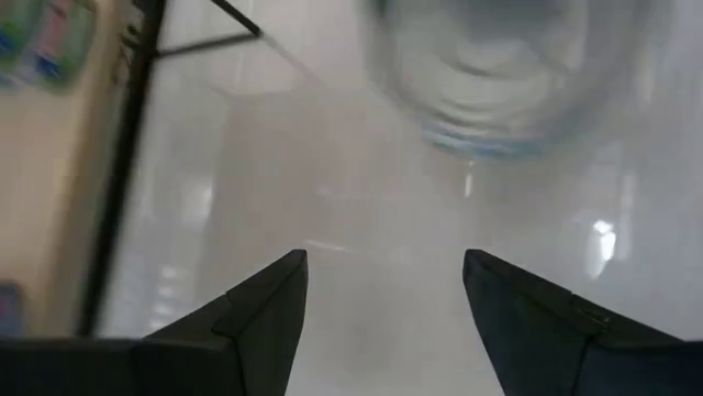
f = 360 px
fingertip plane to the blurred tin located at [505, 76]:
7.3 in.
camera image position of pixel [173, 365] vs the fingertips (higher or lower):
Lower.
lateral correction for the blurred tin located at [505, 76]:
Right.
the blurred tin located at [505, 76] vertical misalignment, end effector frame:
Up 2.1 in.
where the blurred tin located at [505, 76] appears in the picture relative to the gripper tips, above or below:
Above.
